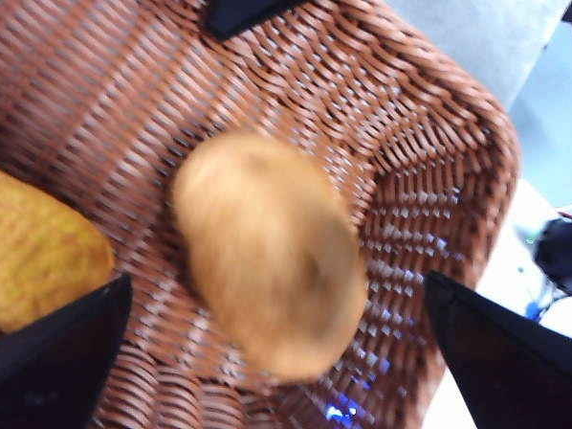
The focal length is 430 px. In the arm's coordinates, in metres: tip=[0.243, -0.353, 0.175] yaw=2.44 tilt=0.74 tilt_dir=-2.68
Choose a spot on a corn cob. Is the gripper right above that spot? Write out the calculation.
Corn cob: pixel (28, 247)
Spot straight below the gripper: (230, 303)
Offset right in the picture ≈ -0.080 m
Offset up in the picture ≈ 0.019 m
Picture right, in the arm's axes = (cos(yaw), sin(yaw)) = (cos(2.44), sin(2.44)) = (-0.764, 0.645)
Picture up, in the arm's axes = (-sin(yaw), cos(yaw)) = (-0.645, -0.764)
Move = offset right · picture right + offset up · picture up = -0.080 · (-0.764, 0.645) + 0.019 · (-0.645, -0.764) = (0.049, -0.066) m
Target = tip + move = (0.243, -0.353) + (0.049, -0.066) = (0.292, -0.419) m
Length of the move = √(0.049² + (-0.066)²) = 0.082 m
Lined up (within 0.02 m)? 0.082 ≥ 0.02, so no
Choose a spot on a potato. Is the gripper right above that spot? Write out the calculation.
Potato: pixel (271, 253)
Spot straight below the gripper: (230, 303)
Offset right in the picture ≈ 0.014 m
Offset up in the picture ≈ 0.021 m
Picture right, in the arm's axes = (cos(yaw), sin(yaw)) = (cos(2.44), sin(2.44)) = (-0.764, 0.645)
Picture up, in the arm's axes = (-sin(yaw), cos(yaw)) = (-0.645, -0.764)
Move = offset right · picture right + offset up · picture up = 0.014 · (-0.764, 0.645) + 0.021 · (-0.645, -0.764) = (-0.024, -0.007) m
Target = tip + move = (0.243, -0.353) + (-0.024, -0.007) = (0.219, -0.360) m
Length of the move = √((-0.024)² + (-0.007)²) = 0.025 m
Lined up (within 0.02 m)? 0.025 ≥ 0.02, so no
